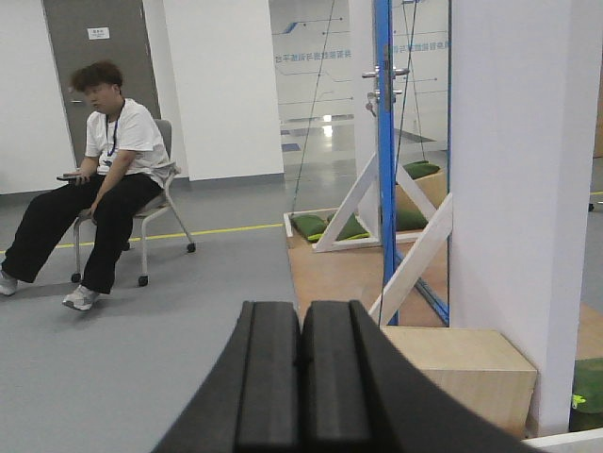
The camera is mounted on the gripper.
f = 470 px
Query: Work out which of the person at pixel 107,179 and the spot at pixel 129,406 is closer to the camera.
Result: the spot at pixel 129,406
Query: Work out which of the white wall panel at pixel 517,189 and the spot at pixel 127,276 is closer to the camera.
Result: the white wall panel at pixel 517,189
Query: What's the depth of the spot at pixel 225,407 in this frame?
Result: 7.7 cm
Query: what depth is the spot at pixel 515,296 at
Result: 131.4 cm
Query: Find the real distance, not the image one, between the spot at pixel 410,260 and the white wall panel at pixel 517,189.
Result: 58.4 cm
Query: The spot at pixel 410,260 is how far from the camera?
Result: 174.1 cm
